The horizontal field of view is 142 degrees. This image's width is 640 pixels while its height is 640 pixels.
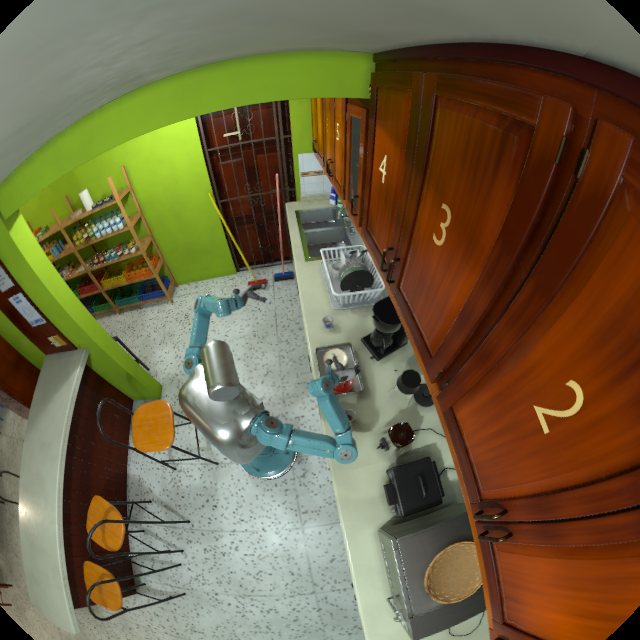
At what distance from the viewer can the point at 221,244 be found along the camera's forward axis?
9.385ft

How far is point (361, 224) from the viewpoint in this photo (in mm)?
1186

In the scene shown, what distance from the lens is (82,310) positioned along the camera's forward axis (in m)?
1.262

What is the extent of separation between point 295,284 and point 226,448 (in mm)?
2421

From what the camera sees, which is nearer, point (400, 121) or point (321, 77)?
point (400, 121)

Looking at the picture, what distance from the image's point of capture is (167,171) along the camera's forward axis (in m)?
2.000

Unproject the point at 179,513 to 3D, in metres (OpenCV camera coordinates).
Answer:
(-1.184, 1.631, 1.520)

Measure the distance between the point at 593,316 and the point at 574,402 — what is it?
12.4 centimetres

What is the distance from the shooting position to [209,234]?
271.6 centimetres

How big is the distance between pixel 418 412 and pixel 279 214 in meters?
2.319

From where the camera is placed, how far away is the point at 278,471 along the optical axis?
1.594 metres

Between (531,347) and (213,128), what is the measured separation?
270.8cm

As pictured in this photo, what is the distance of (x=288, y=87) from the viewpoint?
2.031ft

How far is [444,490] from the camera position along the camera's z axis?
37.23 inches

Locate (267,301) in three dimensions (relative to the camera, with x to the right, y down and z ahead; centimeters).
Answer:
(-22.3, -7.9, 108.1)

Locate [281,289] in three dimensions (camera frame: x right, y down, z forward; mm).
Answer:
(-460, -365, 3054)

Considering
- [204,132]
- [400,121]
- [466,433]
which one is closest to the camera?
[466,433]

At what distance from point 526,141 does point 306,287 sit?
1.600 m

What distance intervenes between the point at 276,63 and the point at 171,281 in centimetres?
316.1

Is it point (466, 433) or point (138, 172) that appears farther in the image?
point (138, 172)

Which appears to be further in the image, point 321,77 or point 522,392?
point 321,77

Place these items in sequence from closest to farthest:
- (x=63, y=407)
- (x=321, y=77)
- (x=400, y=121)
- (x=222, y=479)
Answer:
(x=400, y=121) → (x=321, y=77) → (x=63, y=407) → (x=222, y=479)

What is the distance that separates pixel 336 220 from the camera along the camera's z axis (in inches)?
99.04
